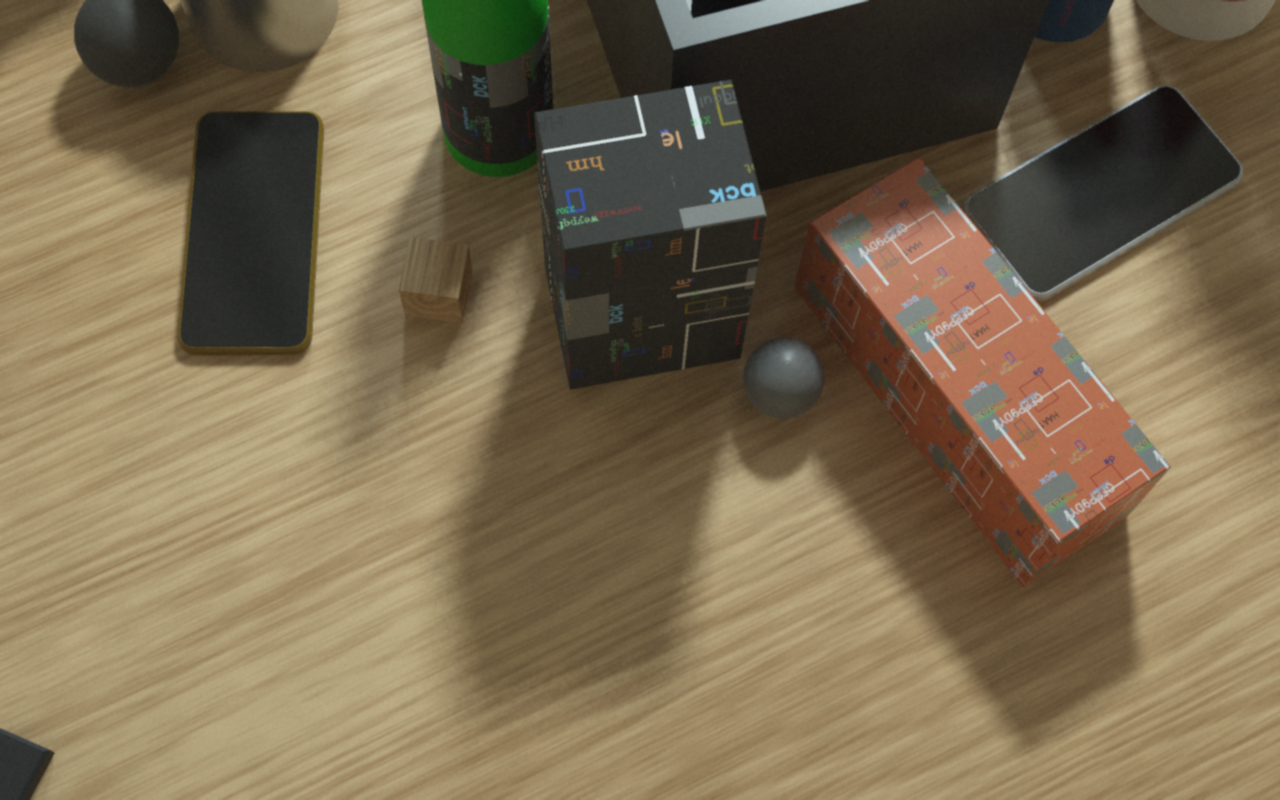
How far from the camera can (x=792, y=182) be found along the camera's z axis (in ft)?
3.308

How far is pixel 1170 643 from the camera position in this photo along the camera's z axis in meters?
0.916

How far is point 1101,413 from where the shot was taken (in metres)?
0.876

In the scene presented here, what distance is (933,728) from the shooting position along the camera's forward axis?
2.944ft

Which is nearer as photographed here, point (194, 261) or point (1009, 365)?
point (1009, 365)

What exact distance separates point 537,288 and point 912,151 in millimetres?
228

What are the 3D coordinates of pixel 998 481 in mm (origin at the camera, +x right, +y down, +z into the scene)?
(175, 40, 876)

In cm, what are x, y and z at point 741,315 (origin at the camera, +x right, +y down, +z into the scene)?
(5.2, -4.3, 91.4)

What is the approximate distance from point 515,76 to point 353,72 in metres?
0.154

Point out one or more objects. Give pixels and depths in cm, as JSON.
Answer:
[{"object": "ball", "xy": [783, 378], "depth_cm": 92.1}]

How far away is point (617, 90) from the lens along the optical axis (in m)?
1.029

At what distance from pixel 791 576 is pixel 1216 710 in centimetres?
22.2

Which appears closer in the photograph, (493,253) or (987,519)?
(987,519)

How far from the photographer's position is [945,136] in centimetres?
101.3

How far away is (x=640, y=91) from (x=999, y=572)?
0.315m

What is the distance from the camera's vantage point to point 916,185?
3.020ft

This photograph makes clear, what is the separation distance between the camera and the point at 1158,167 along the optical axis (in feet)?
3.307

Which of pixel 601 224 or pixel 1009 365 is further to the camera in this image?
pixel 1009 365
